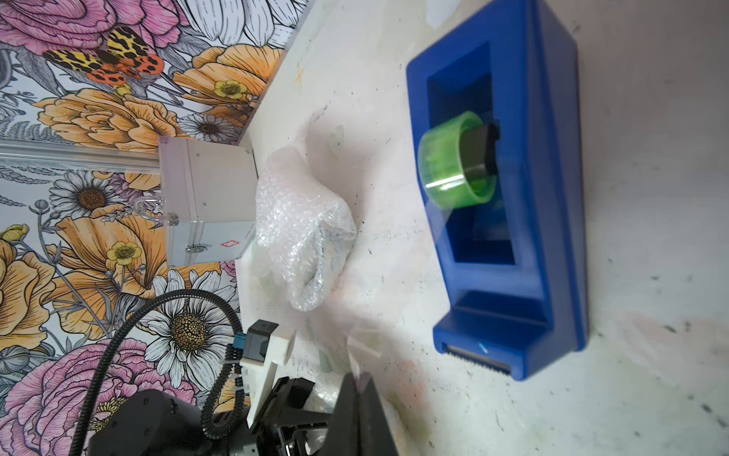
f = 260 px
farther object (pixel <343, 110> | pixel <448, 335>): pixel <343, 110>
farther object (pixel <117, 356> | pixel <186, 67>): pixel <117, 356>
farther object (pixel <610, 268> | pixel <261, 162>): pixel <261, 162>
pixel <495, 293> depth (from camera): 0.129 meters
